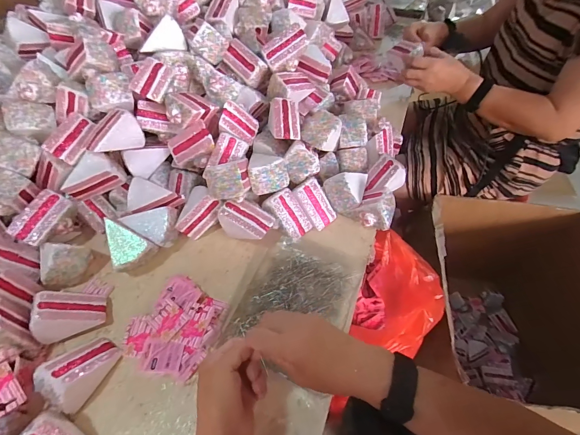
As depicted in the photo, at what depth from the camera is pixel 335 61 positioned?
1.000 m

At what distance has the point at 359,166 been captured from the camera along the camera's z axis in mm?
661

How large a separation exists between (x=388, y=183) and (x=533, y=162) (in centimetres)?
90.4

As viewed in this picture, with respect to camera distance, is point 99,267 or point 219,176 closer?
point 219,176

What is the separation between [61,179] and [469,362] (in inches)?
58.77

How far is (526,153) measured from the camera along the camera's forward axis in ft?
3.682

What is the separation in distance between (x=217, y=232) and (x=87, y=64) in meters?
0.376

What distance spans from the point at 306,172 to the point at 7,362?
0.511m

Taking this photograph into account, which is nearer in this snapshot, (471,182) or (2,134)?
(2,134)

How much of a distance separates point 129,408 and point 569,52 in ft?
3.670

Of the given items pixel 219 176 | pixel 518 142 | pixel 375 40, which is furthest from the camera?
pixel 375 40

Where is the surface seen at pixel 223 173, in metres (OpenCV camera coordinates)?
(-0.106, -0.070, 0.505)

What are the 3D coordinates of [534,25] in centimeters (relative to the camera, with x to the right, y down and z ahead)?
(67.5, -52.9, 87.5)

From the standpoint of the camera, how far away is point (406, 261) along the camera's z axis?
69.2 cm

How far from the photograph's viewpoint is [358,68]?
985 millimetres

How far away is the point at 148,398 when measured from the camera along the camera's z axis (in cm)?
43.1

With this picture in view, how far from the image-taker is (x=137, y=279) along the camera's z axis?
21.48 inches

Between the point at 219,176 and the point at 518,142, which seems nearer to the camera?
the point at 219,176

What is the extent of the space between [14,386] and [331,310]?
43.1cm

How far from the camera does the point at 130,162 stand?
1.905 feet

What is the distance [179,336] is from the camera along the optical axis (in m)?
0.461

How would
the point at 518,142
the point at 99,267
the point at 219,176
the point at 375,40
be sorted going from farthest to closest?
the point at 375,40
the point at 518,142
the point at 99,267
the point at 219,176

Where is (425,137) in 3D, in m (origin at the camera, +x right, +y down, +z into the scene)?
(0.494, -0.292, 1.158)
